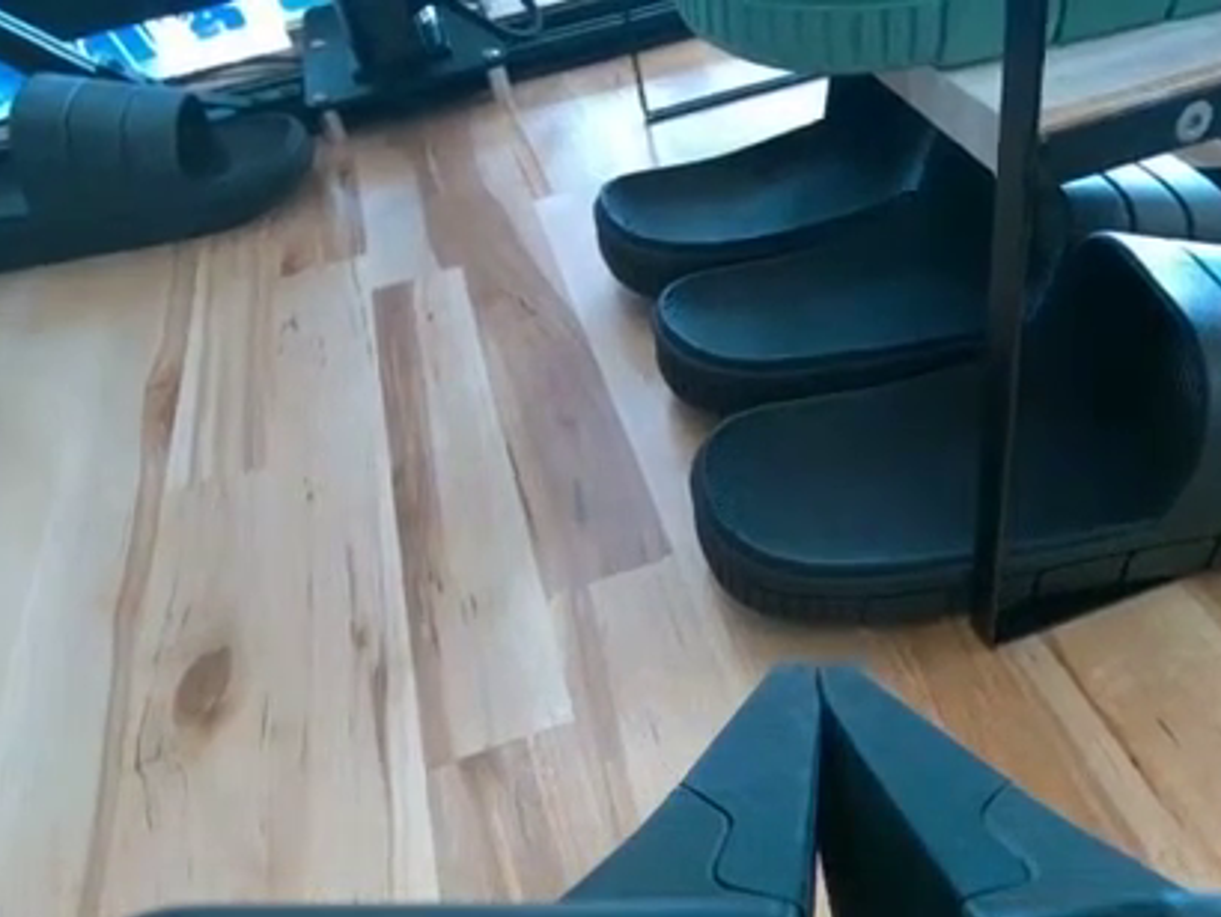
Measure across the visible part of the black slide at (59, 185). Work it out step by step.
Physical span ≈ 9.0 cm
Edge pixels: (39, 76), (72, 257)
Span in pixels = √((72 - 39)² + (257 - 76)²) = 184 px
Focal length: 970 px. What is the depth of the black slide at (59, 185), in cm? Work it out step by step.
Depth = focal length × physical span / span in pixels = 970 × 9.0 / 184 = 47.4 cm
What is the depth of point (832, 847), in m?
0.090
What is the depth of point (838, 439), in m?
0.312
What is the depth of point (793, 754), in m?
0.080
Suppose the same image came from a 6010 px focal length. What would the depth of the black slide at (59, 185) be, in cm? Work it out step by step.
Depth = focal length × physical span / span in pixels = 6010 × 9.0 / 184 = 294.0 cm
